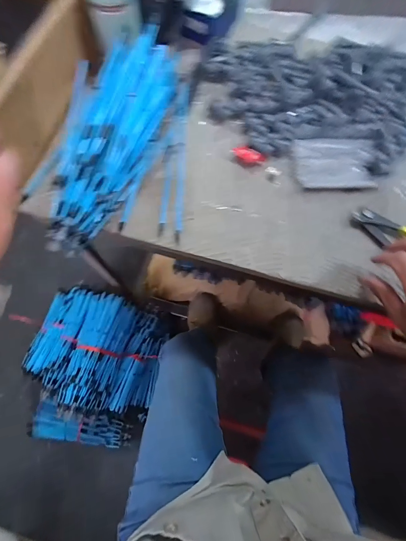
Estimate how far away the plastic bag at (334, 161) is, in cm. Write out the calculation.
Edge pixels: (291, 154), (373, 154)
True size ≈ 11.8 cm
Size in pixels = 373 - 291 = 82 px
Focal length ≈ 280 px
Depth = focal length × true size / size in pixels = 280 × 11.8 / 82 = 40.3 cm
